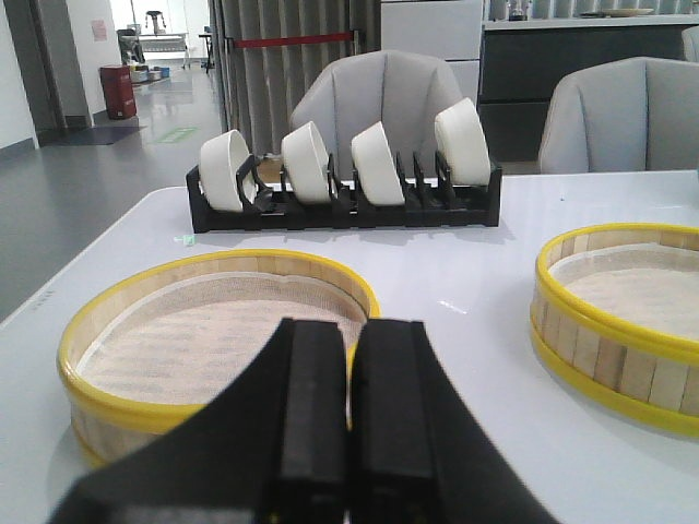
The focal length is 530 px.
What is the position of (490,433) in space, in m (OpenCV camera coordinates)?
(0.093, 0.130, 0.357)

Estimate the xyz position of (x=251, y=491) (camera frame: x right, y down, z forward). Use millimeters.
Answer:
(-12, 30, 63)

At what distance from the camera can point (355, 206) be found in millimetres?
714

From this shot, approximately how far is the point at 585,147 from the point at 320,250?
0.627 meters

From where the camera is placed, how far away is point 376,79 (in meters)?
1.492

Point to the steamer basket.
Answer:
[623, 317]

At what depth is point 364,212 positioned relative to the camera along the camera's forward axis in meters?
0.697

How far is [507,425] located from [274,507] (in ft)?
1.073

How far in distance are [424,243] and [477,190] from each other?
0.384ft

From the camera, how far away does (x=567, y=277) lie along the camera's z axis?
485mm

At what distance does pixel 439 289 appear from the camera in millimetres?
544

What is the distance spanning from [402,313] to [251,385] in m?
0.425

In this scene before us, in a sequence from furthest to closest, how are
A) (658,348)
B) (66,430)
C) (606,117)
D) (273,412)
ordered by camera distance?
1. (606,117)
2. (66,430)
3. (658,348)
4. (273,412)

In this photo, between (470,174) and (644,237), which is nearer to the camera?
(644,237)

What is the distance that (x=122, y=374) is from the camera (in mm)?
393

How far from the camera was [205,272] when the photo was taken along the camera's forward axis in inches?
19.17

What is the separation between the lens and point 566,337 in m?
0.394

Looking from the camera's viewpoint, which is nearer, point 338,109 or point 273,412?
point 273,412
